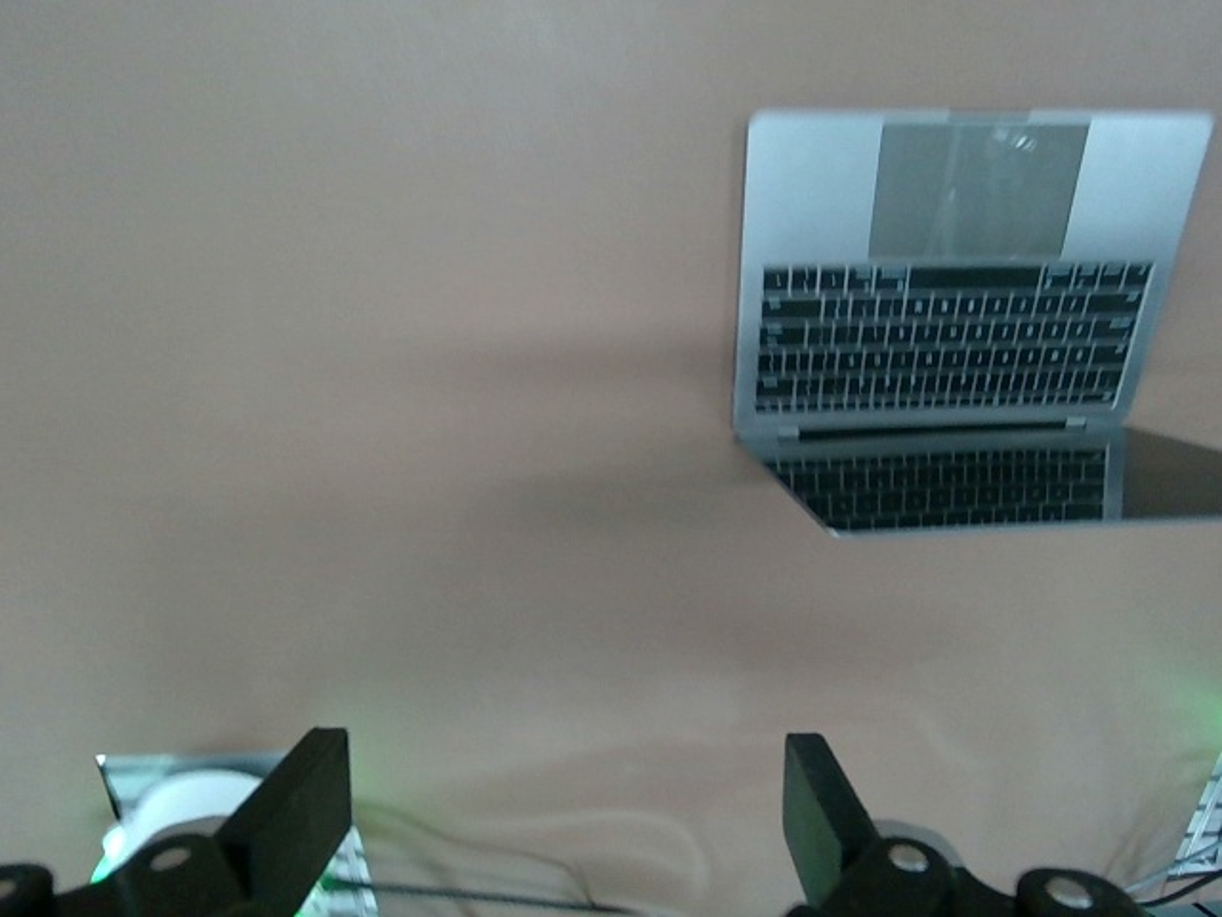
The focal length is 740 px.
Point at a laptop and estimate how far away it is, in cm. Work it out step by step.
Position in the image: (957, 276)
Endpoints: (739, 322), (1156, 322)
Apparent span = 1156 − 739 = 417 px
Real span ≈ 30.6 cm
Distance from the camera = focal length × real span ÷ apparent span = 740 × 30.6 ÷ 417 = 54.3 cm
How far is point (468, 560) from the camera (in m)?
0.560
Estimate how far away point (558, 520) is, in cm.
55.3
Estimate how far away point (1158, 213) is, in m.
0.497
